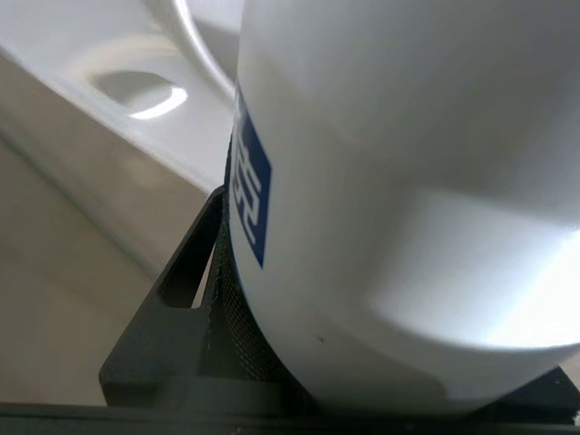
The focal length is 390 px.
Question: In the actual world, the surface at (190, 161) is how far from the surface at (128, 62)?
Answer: 7.7 cm

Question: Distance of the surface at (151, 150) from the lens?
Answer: 28.7 cm

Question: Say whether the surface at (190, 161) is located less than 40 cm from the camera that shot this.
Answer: Yep

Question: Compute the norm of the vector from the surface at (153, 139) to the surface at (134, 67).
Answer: 5.0 cm

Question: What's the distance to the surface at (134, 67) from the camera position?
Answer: 26.0 cm

